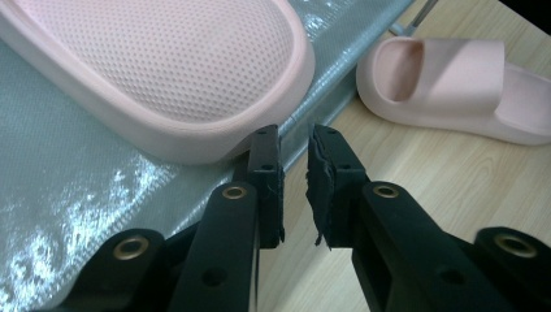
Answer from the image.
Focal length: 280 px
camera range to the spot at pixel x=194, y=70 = 128 millimetres
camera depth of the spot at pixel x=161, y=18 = 135 millimetres
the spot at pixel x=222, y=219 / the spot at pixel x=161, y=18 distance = 114 millimetres
